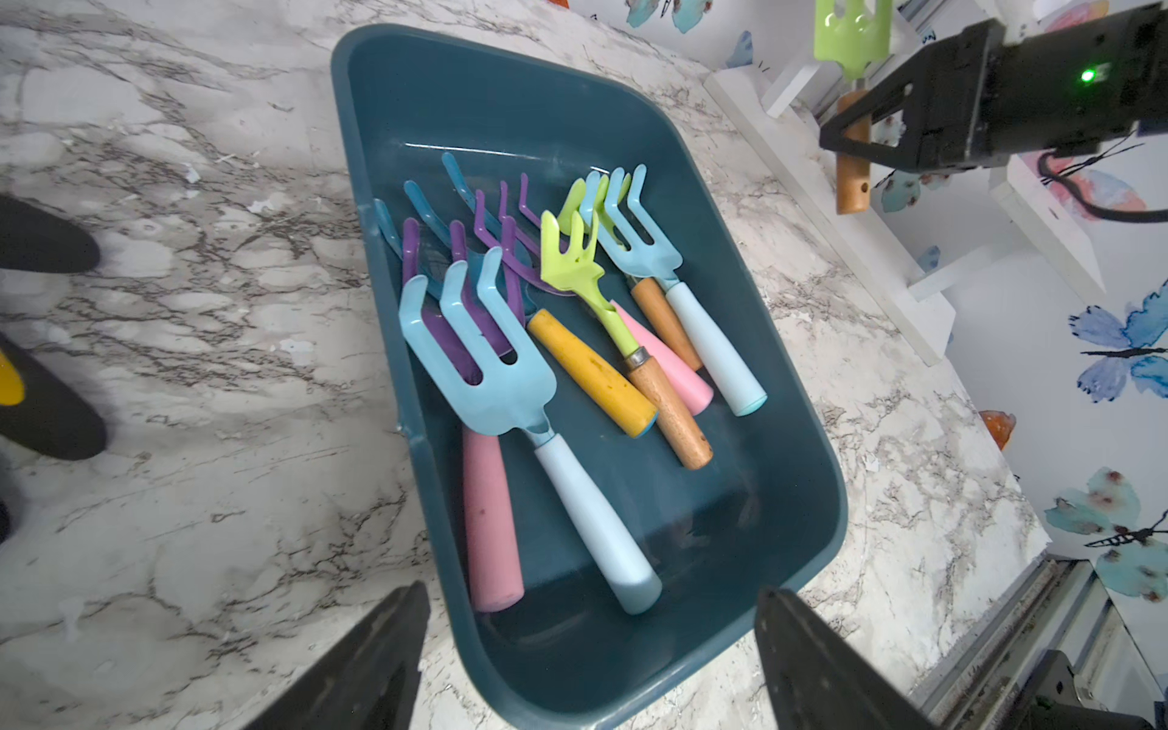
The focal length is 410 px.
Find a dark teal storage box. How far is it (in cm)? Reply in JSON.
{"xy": [736, 525], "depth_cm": 28.8}
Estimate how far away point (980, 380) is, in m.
0.603
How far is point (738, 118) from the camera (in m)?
0.551
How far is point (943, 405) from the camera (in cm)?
51.8
